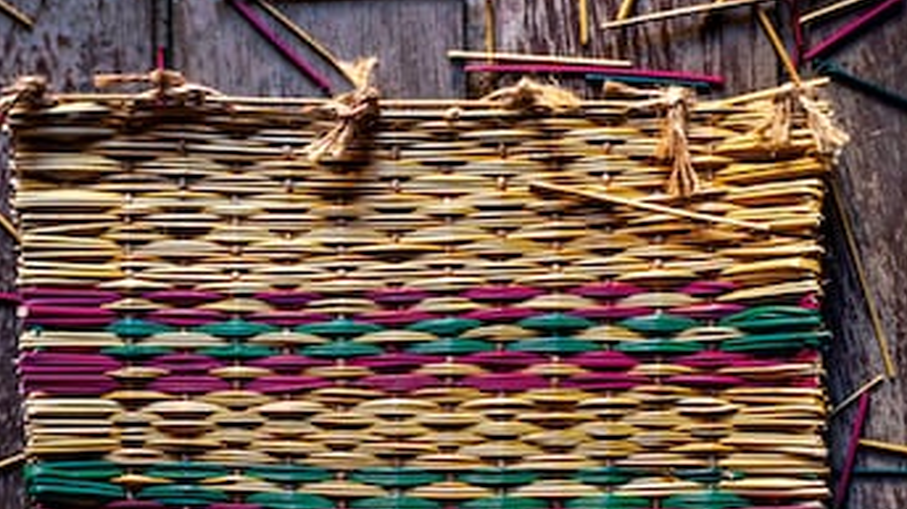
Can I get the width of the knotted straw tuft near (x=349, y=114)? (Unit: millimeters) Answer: Approximately 14 mm.
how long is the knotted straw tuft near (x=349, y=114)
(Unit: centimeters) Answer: Approximately 3.0 cm.
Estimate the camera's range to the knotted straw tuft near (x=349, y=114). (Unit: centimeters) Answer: Approximately 59.9 cm.
